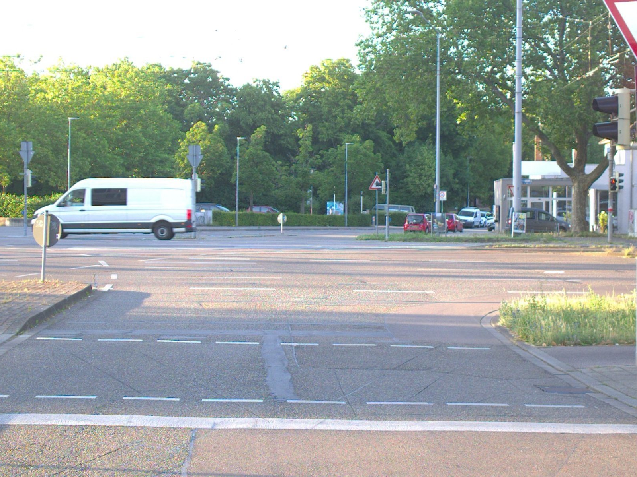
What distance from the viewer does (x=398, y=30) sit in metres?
68.1

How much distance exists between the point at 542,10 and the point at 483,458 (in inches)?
2329

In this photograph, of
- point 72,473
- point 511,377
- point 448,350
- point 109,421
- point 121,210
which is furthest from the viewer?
point 121,210

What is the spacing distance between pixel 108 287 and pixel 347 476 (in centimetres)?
1707

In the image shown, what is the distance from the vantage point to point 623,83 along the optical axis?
2550 inches

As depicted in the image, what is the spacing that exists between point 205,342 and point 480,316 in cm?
597

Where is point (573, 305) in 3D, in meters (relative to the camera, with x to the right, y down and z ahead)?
(4.01, 1.05, 21.57)

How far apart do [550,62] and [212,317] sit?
5215 centimetres

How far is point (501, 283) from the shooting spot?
90.3 ft

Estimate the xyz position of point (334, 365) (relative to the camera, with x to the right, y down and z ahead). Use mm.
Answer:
(162, 1323, 14224)

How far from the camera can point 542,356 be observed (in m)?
15.8

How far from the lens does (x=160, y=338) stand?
16.3 metres

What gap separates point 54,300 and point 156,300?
2.67 meters

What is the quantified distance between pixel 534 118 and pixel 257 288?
122ft

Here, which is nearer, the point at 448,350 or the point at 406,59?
the point at 448,350

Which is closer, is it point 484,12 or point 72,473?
point 72,473

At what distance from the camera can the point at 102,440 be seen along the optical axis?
30.8 feet

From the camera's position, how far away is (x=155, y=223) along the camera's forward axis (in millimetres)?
55967

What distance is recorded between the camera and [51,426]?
32.3 feet

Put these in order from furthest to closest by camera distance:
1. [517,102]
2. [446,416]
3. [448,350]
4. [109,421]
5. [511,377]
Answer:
1. [517,102]
2. [448,350]
3. [511,377]
4. [446,416]
5. [109,421]

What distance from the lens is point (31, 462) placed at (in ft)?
27.9

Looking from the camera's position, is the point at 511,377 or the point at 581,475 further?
the point at 511,377

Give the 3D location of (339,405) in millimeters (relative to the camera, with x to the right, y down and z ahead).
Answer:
(170, 1390, 11404)
